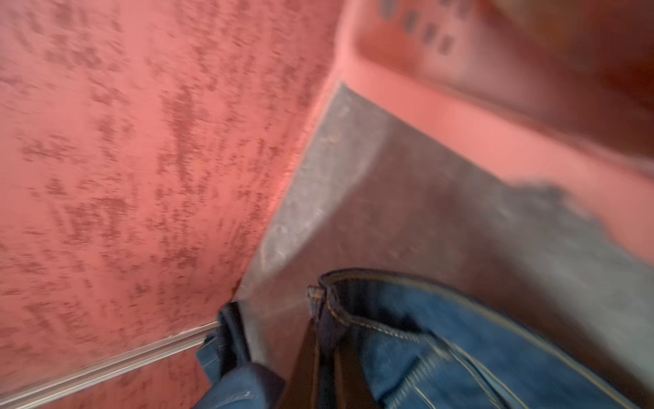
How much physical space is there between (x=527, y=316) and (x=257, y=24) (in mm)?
250

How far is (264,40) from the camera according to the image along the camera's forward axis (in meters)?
0.191

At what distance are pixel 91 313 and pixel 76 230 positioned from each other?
22.9 centimetres

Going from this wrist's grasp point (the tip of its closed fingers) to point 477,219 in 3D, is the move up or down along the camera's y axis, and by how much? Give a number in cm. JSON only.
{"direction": "up", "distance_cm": 3.9}

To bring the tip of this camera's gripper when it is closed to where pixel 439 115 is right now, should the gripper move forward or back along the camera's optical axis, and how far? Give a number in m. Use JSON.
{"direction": "back", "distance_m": 0.027}

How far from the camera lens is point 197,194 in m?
0.284

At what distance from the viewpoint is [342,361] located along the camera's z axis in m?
0.069

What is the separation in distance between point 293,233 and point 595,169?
280 mm

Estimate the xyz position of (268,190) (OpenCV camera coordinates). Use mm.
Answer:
(-80, -12, 346)

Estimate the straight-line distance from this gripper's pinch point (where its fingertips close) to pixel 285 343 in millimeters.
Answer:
293

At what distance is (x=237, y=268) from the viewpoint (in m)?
0.500

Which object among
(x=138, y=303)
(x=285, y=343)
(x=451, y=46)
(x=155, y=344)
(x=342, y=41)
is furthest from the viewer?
(x=155, y=344)

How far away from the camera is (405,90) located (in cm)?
7.6

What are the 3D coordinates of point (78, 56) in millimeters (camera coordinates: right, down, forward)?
(-158, -86, 149)

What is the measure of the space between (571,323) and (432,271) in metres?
0.065

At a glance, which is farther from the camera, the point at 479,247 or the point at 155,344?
the point at 155,344

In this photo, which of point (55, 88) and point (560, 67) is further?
point (55, 88)

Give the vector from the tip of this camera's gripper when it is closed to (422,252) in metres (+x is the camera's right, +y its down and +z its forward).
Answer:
(0.072, -0.015, 0.068)

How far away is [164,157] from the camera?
0.229m

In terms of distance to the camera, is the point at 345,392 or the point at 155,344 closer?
the point at 345,392

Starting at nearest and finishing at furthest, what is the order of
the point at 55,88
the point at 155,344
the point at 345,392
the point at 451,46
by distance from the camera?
the point at 345,392 → the point at 451,46 → the point at 55,88 → the point at 155,344

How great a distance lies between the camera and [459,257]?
143 mm

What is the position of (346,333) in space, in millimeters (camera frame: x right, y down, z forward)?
(9, 45, 82)

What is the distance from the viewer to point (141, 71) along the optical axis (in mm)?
170

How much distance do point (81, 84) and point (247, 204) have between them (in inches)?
8.30

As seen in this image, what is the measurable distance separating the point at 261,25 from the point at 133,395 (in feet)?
2.652

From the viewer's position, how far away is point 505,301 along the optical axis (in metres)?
0.125
